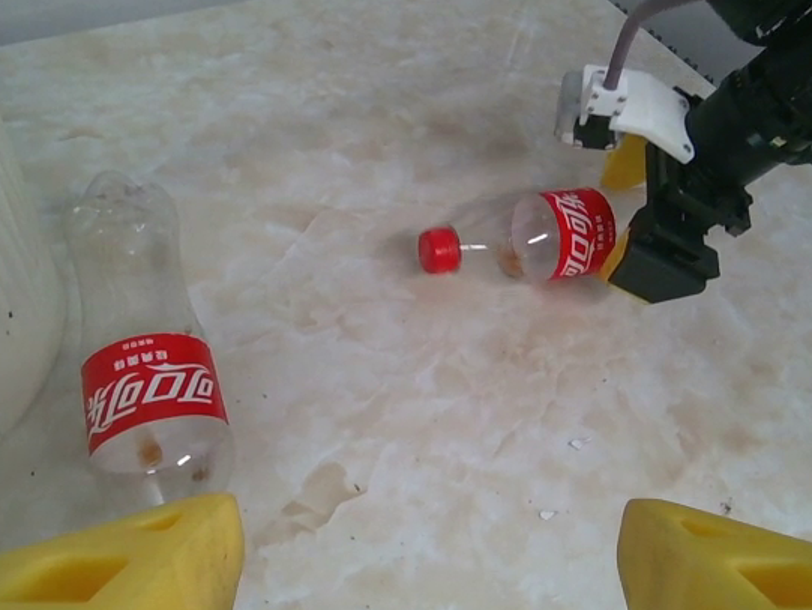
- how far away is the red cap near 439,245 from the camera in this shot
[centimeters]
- Approximately 38.0 centimeters
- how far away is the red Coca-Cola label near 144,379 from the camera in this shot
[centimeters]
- Approximately 26.9 centimeters
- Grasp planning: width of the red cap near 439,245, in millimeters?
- Approximately 26 millimeters
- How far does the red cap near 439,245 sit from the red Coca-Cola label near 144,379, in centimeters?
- Approximately 19.1 centimeters
